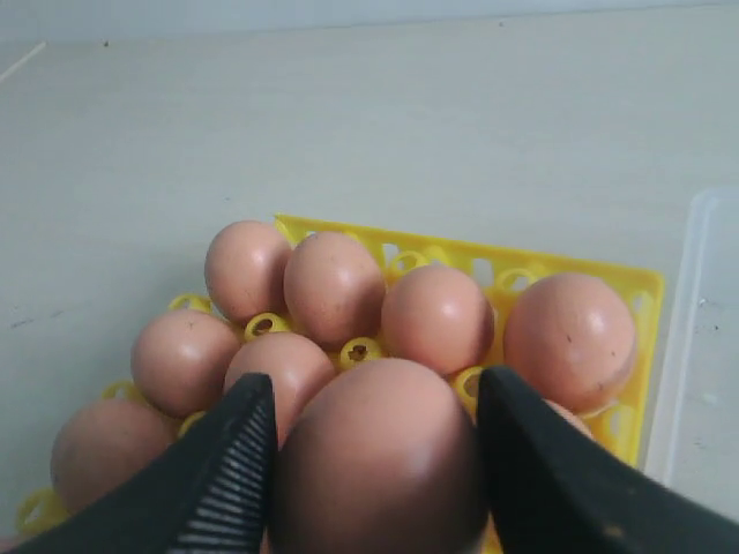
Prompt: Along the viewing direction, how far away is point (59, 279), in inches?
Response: ~13.9 in

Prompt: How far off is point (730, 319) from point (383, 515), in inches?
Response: ~7.9 in

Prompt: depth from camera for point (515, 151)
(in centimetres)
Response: ~32.8 cm

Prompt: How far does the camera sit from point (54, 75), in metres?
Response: ~0.542 m

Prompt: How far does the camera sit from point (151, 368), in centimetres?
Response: ~21.1 cm

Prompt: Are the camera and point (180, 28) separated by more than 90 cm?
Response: Nope

